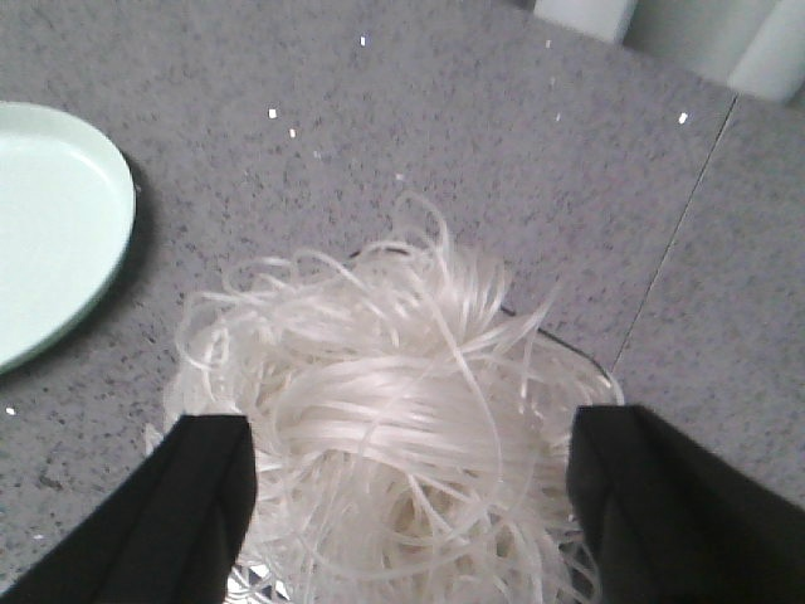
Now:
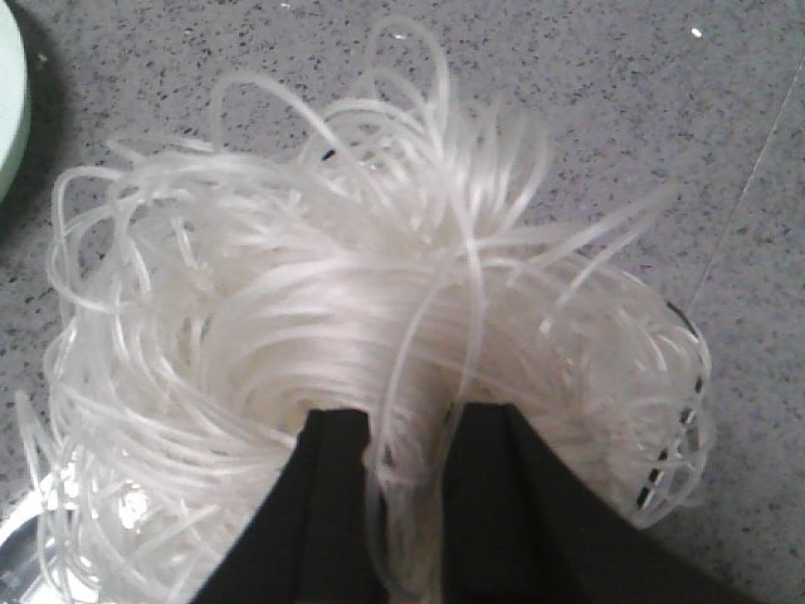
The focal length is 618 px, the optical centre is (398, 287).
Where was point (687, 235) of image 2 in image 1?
[611, 318]
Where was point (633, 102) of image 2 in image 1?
[568, 223]
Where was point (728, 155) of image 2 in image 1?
[640, 262]
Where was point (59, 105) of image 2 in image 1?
[151, 221]
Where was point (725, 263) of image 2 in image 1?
[639, 338]
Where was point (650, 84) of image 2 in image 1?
[581, 212]
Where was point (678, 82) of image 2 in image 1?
[601, 210]
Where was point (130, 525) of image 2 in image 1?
hidden
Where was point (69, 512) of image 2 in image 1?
hidden
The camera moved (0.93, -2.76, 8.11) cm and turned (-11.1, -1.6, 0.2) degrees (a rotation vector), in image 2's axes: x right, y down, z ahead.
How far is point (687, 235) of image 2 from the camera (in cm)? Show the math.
Match in image 1: (611, 318)
Lens distortion: small
Without the rotation = (611, 318) rotated by (11.1, 1.6, -0.2) degrees = (633, 197)
Disparity in x = 633 - 687 = -54 px
Pixels from centre = 633 - 398 = 235 px
Depth = (focal length × move right - pixels from centre × move ahead) / disparity = (618 × 0.93 - 235 × 8.11) / (-54) = (574.74 - 1905.85) / (-54) = -1331.11 / (-54) = 24.7 cm
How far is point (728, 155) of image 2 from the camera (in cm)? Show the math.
Match in image 1: (640, 262)
Lens distortion: small
Without the rotation = (640, 262) rotated by (11.1, 1.6, -0.2) degrees = (667, 138)
Disparity in x = 667 - 728 = -61 px
Pixels from centre = 667 - 398 = 269 px
Depth = (focal length × move right - pixels from centre × move ahead) / disparity = (618 × 0.93 - 269 × 8.11) / (-61) = (574.74 - 2181.59) / (-61) = -1606.85 / (-61) = 26.3 cm
